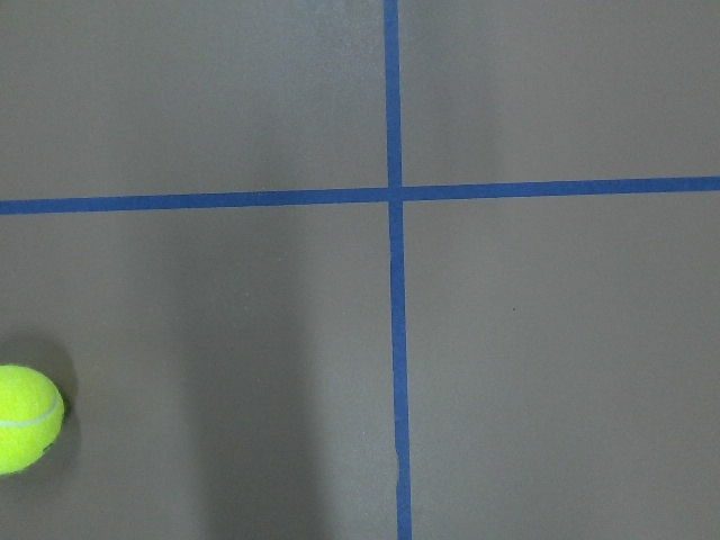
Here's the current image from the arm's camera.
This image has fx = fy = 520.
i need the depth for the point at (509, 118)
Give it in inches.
It's 14.5 in away.
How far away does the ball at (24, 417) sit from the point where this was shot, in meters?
It's 0.317 m away.
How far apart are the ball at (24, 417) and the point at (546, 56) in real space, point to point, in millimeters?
Approximately 418 mm.
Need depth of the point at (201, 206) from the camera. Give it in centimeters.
That's 37.1 cm.
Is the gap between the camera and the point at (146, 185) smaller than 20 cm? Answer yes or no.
No.
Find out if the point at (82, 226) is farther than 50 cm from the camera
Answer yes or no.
No.
